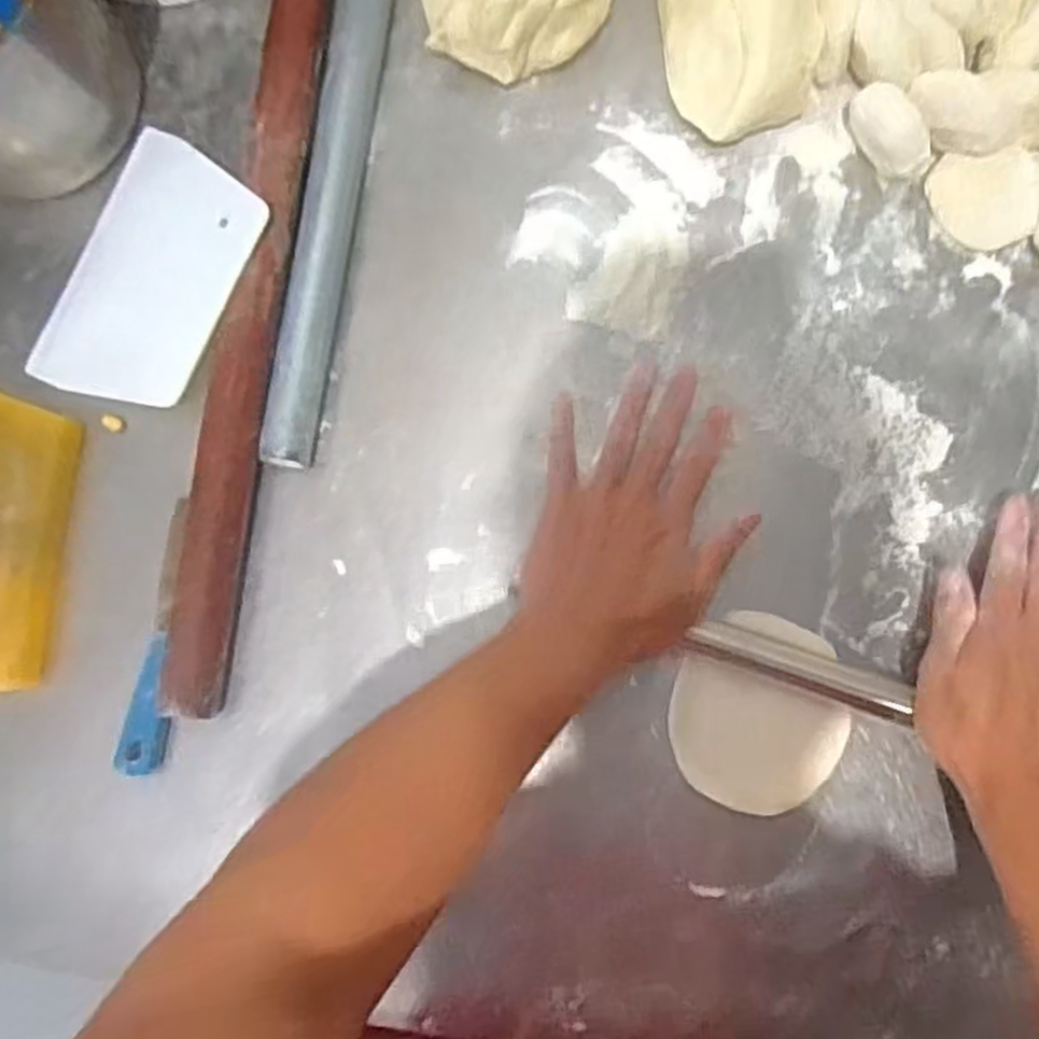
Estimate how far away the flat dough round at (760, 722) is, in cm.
47.2
